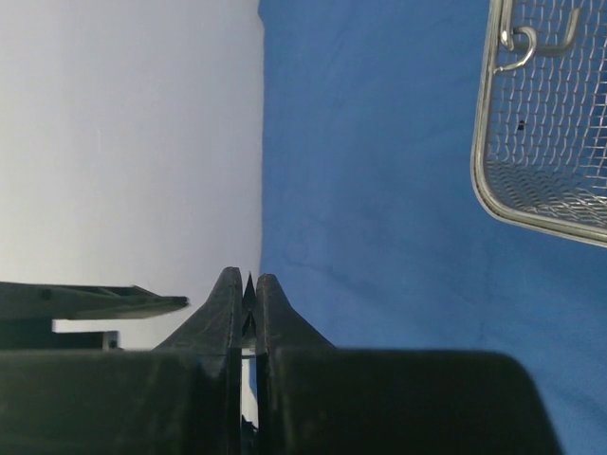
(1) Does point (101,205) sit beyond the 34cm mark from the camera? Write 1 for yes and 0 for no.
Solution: 1
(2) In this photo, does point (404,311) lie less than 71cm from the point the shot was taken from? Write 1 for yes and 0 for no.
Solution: 1
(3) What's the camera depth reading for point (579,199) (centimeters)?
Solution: 19.6
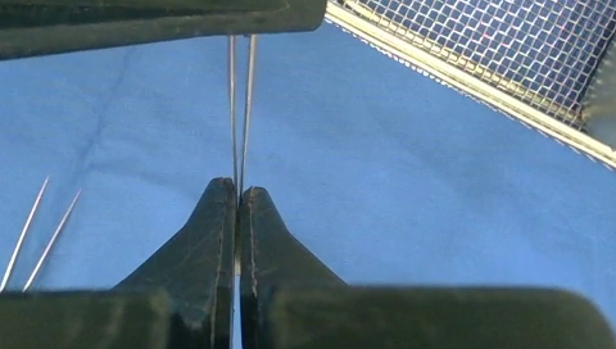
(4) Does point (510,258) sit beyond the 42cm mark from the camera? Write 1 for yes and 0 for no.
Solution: 0
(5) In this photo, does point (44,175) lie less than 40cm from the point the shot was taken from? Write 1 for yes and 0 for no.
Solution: 1
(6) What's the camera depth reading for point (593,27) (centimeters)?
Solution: 29.4
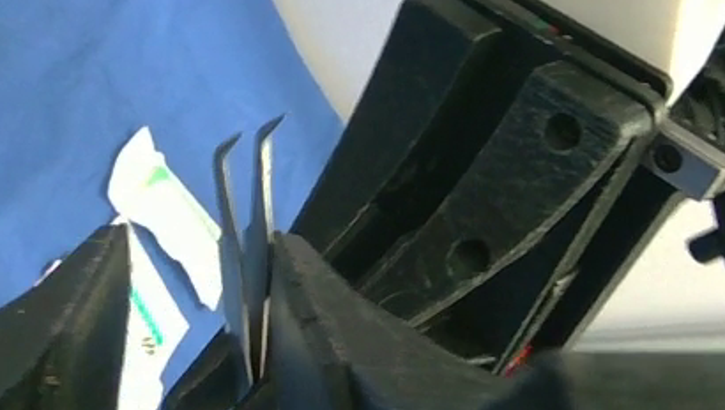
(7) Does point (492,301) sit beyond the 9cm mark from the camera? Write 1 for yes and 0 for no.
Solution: 1
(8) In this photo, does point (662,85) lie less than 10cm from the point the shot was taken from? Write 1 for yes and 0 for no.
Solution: 0
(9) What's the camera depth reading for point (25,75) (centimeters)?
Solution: 39.2
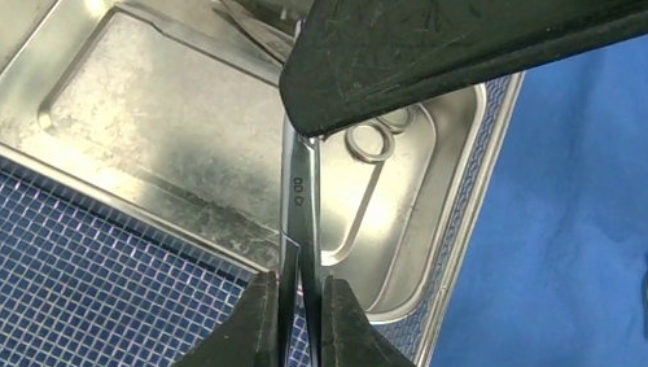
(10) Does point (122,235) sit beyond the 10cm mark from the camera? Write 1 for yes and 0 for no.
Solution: 1
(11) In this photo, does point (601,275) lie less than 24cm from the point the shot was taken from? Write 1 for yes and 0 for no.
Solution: 0
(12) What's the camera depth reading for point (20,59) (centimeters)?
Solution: 28.4
